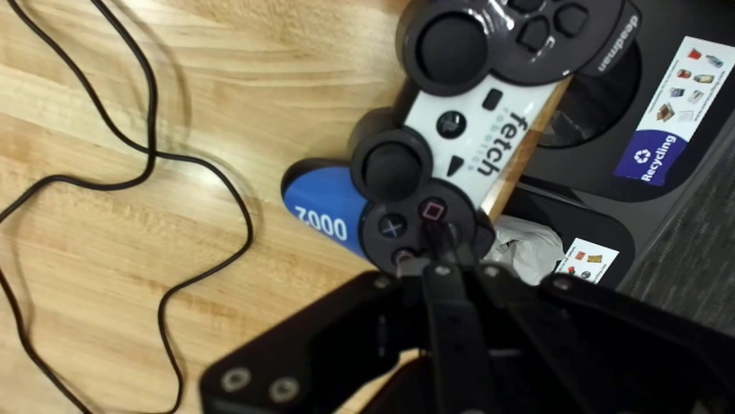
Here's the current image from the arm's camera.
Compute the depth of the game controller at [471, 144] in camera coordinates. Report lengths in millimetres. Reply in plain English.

The game controller at [471, 144] is at a depth of 162 millimetres.

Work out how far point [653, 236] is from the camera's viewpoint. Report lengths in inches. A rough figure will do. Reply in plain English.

In camera coordinates, point [653, 236] has a depth of 50 inches.

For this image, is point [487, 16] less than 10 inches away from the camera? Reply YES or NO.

YES

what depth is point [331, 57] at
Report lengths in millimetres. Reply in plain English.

Point [331, 57] lies at roughly 187 millimetres from the camera.

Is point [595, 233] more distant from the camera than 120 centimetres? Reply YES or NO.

NO

